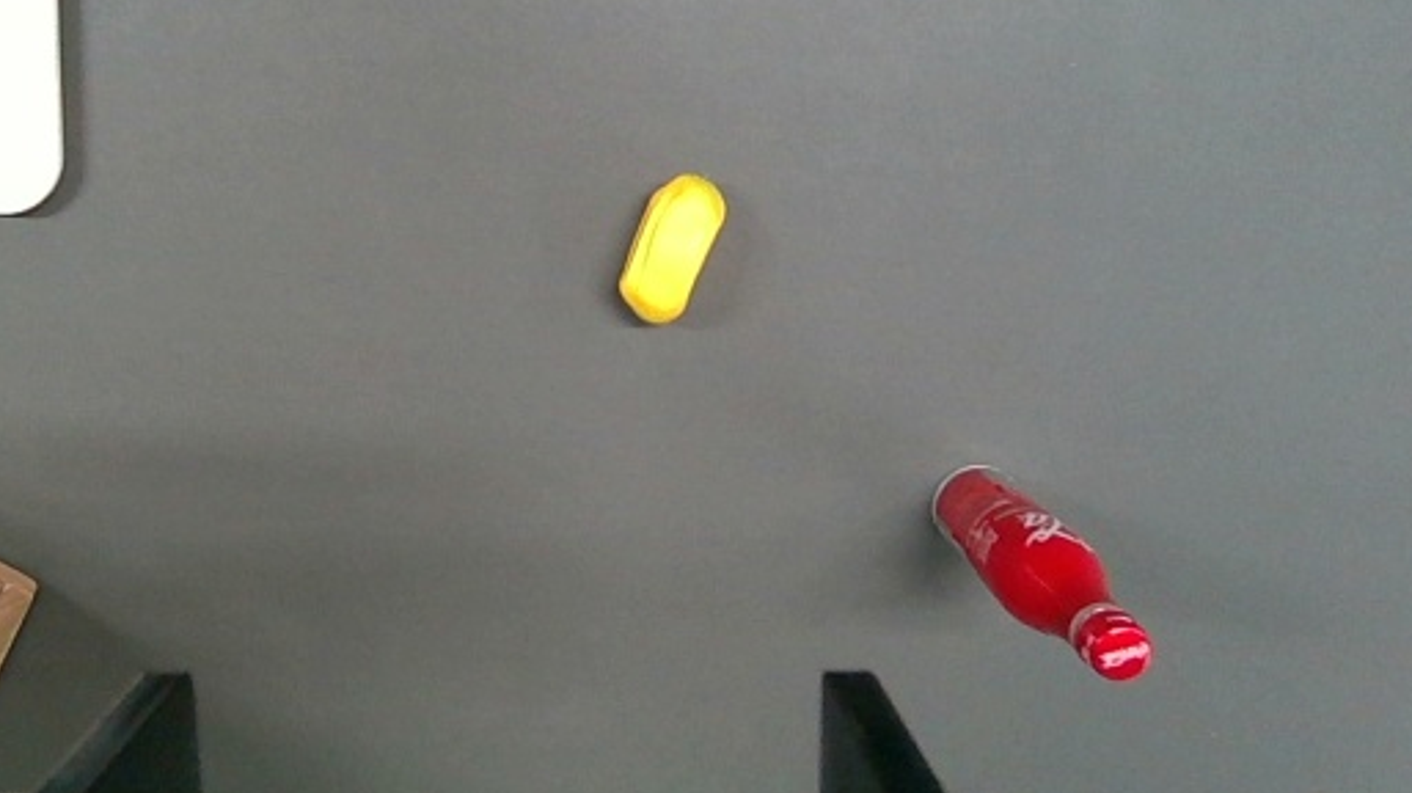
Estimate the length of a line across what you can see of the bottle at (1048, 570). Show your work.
True size: about 4.8 cm
Endpoints: (1010, 610), (1080, 539)
Apparent size = sqrt((1080 - 1010)^2 + (610 - 539)^2) = 100 px
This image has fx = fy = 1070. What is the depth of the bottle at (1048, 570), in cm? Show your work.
Depth = focal length * true size / apparent size = 1070 * 4.8 / 100 = 51.4 cm
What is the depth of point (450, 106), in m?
0.601
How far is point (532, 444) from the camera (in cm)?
63.5
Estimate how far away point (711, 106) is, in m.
0.599
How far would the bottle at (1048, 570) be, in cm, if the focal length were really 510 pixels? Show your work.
Depth = focal length * true size / apparent size = 510 * 4.8 / 100 = 24.5 cm
